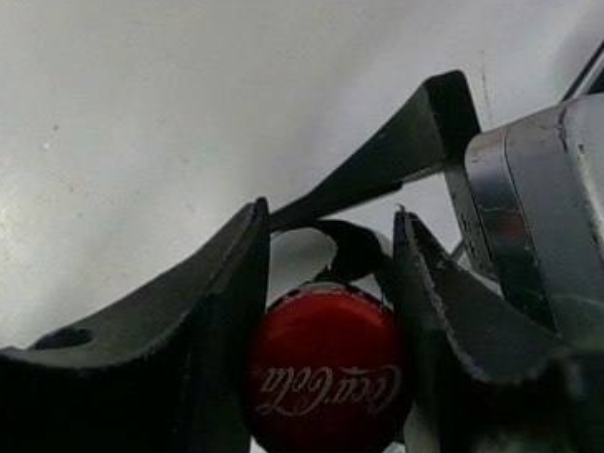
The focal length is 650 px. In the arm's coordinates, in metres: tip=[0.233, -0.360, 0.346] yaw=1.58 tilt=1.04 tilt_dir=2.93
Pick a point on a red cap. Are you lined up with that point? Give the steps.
Red cap: at (326, 394)
Going straight down, the gripper lands at: (191, 222)
Offset right in the image ≈ -0.014 m, after correcting for the viewing angle (in raw pixels, the point is right of the landing spot)
Offset up in the image ≈ -0.028 m
Image right, in the arm's axes = (cos(yaw), sin(yaw)) = (cos(1.58), sin(1.58)) = (-0.009, 1.000)
Image up, in the arm's axes = (-sin(yaw), cos(yaw)) = (-1.000, -0.009)
Move = offset right * image right + offset up * image up = -0.014 * (-0.009, 1.000) + (-0.028) * (-1.000, -0.009) = (0.028, -0.014) m
Goal = tip + move = (0.233, -0.360) + (0.028, -0.014) = (0.261, -0.374) m
Distance to move = sqrt(0.028^2 + (-0.014)^2) = 0.031 m
Lined up (within 0.02 m)? 0.031 >= 0.02, so no
